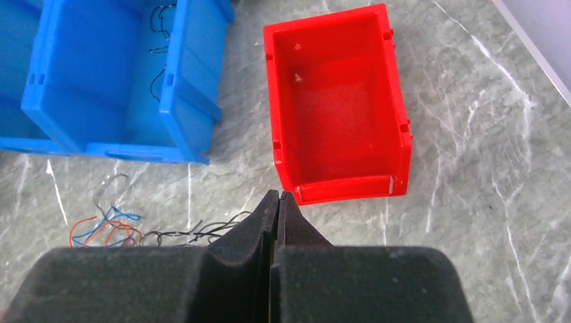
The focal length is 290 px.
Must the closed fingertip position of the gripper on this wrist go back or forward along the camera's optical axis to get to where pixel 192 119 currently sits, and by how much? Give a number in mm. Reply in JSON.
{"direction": "forward", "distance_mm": 156}

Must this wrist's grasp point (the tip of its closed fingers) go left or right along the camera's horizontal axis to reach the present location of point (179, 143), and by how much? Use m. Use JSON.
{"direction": "left", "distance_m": 0.104}

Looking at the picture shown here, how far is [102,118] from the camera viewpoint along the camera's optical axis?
0.35 metres

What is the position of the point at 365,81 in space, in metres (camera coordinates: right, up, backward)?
(0.088, 0.092, -0.340)

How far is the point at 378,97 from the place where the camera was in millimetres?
319

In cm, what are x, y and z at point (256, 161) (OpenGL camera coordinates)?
(-4.1, -0.2, -35.3)

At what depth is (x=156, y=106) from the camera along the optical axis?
385mm

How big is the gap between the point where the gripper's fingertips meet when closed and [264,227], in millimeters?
55

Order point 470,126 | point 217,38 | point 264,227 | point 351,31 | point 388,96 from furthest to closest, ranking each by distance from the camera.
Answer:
point 217,38
point 470,126
point 351,31
point 388,96
point 264,227

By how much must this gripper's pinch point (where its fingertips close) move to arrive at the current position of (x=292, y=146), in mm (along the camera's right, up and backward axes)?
(8, 33, -159)

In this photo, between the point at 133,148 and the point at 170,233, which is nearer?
the point at 133,148

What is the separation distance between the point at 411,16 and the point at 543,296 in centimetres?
32.8

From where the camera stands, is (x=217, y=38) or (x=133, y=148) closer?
(x=133, y=148)

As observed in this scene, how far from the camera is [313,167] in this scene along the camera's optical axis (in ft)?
1.10

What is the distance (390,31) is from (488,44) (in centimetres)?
14.5

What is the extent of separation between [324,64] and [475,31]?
0.575 ft

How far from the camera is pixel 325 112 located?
34.3cm

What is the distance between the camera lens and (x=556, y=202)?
11.50 inches

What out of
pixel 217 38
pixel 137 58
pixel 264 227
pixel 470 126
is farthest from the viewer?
pixel 137 58

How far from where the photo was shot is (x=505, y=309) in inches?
11.25

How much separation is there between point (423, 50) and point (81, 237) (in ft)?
1.61

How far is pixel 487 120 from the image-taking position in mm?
315

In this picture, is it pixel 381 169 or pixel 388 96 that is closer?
pixel 388 96

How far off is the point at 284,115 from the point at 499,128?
0.763 feet

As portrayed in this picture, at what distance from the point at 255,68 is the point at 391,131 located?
19.2cm

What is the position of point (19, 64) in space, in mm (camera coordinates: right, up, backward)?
(-371, 131, -395)

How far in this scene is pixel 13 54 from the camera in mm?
389
